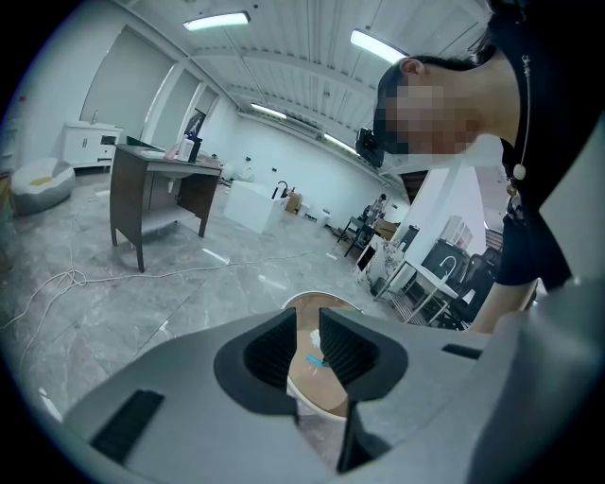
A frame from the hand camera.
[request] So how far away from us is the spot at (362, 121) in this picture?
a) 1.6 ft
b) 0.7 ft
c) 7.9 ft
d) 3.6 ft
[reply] c
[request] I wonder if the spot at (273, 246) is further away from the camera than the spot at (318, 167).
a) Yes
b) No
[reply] b
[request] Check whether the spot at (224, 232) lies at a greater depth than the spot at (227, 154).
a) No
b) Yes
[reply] a
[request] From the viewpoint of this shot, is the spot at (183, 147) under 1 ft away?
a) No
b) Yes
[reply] a
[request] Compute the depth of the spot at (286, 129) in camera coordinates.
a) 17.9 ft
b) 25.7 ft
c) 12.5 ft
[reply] c
